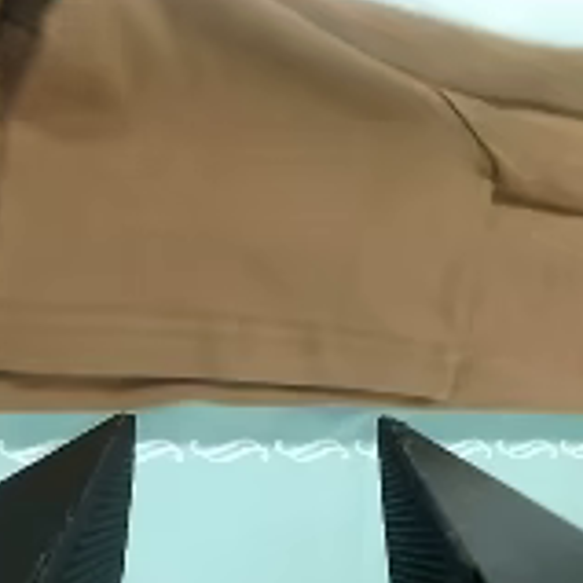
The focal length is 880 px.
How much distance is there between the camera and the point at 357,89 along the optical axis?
364mm

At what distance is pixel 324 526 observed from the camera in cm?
35.1

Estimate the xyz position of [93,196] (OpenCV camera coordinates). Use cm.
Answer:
(-7.2, -3.5, 31.9)

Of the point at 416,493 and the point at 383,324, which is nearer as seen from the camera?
the point at 416,493

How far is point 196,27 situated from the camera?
1.095ft

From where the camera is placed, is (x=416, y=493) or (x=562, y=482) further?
(x=562, y=482)

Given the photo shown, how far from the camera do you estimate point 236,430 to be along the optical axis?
0.338 meters

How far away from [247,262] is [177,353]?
45 millimetres

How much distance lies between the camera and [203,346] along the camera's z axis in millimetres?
333

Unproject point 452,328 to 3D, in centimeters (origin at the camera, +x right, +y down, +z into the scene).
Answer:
(6.9, 1.6, 37.9)

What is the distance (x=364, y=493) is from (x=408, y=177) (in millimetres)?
132

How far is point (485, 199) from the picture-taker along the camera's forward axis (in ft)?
1.271

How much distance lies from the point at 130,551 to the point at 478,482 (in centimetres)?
24.2

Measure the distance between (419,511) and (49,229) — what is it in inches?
9.39

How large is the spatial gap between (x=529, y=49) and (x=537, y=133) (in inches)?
1.51

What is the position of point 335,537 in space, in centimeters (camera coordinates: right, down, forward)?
(1.8, 9.9, 35.3)

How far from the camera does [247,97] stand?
346mm

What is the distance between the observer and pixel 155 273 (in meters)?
0.327

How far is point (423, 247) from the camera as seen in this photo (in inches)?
14.73

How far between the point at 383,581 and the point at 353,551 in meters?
0.019

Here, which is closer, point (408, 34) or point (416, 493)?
point (416, 493)
